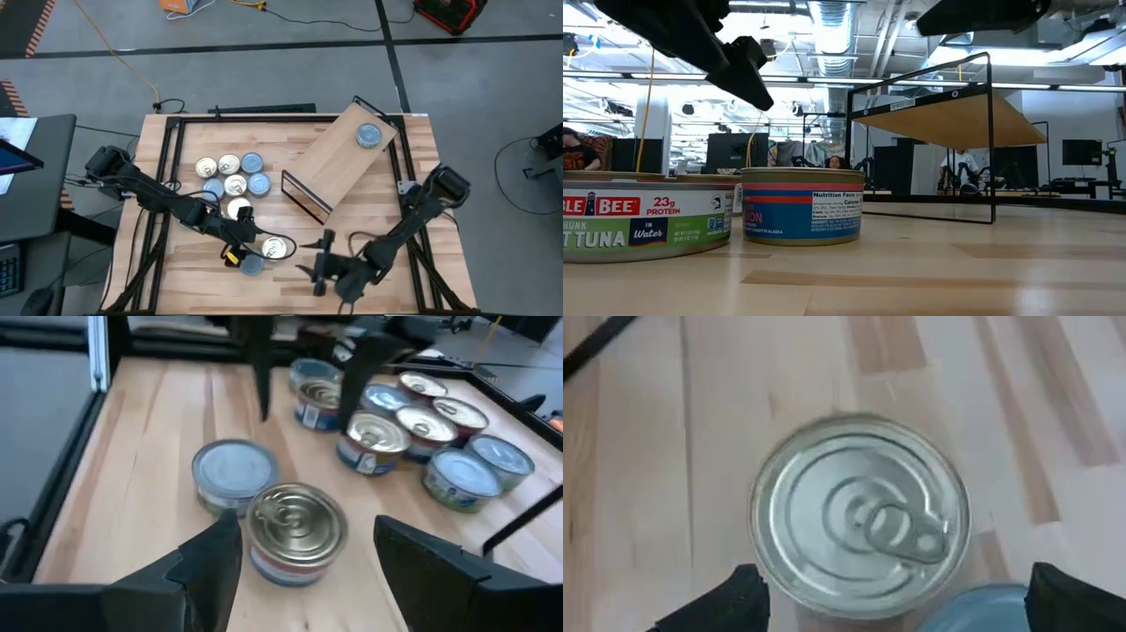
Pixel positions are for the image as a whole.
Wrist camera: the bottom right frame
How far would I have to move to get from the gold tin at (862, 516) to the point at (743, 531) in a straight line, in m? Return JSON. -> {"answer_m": 0.06}
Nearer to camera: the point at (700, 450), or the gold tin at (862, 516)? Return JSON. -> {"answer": "gold tin at (862, 516)"}
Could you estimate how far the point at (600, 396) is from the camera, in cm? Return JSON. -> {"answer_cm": 25}
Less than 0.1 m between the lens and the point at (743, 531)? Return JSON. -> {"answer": false}
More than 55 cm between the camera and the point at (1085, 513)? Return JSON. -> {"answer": false}
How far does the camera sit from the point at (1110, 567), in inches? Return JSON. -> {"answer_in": 8}
